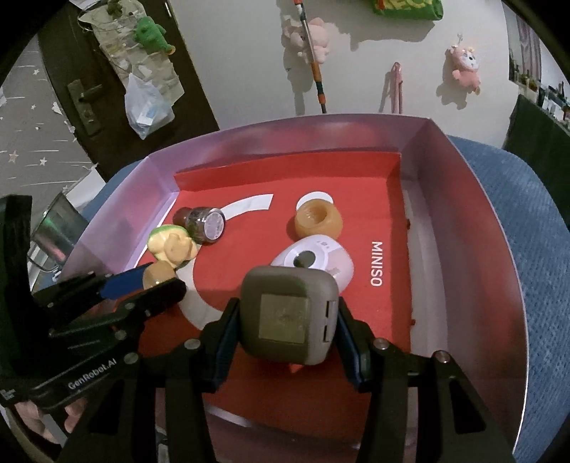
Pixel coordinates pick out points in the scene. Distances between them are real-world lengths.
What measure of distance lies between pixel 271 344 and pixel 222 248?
111 mm

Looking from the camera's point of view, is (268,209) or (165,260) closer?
(165,260)

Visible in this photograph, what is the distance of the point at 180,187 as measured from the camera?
253 millimetres

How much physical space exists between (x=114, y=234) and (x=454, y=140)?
0.46 m

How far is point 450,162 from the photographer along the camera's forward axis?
0.10m

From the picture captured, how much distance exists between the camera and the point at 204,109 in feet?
3.47

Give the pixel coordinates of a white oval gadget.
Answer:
(314, 259)

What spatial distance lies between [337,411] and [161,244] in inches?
6.64

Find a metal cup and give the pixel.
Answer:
[57, 228]

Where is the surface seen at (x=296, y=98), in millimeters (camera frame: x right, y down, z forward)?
(57, -795, 976)

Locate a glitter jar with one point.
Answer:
(205, 224)

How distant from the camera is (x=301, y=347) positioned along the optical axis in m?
0.09

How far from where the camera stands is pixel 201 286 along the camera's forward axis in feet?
0.54

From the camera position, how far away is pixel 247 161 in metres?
0.20

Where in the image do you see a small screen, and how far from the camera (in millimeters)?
[288,313], 97 millimeters

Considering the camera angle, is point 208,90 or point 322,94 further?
point 208,90

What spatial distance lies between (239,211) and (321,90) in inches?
35.39

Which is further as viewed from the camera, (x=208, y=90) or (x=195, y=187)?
(x=208, y=90)

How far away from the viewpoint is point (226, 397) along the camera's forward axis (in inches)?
4.26

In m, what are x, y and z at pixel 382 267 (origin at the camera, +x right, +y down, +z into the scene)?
(0.065, 0.014, 0.136)

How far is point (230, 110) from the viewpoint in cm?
111.0

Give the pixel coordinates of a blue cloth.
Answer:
(516,221)
